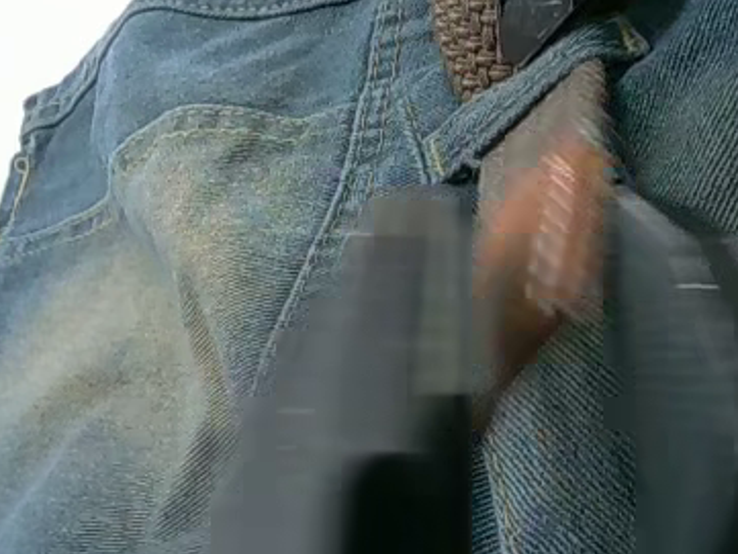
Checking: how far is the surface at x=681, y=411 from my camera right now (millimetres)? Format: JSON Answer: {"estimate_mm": 67}
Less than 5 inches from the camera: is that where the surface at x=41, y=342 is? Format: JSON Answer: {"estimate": false}
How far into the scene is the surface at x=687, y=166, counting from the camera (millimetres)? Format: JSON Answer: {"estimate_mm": 122}
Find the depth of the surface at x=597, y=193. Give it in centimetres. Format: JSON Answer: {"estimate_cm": 9.8}
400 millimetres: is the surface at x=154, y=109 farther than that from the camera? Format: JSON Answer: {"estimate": false}
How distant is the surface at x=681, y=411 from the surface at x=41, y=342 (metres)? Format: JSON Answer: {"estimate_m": 0.233}
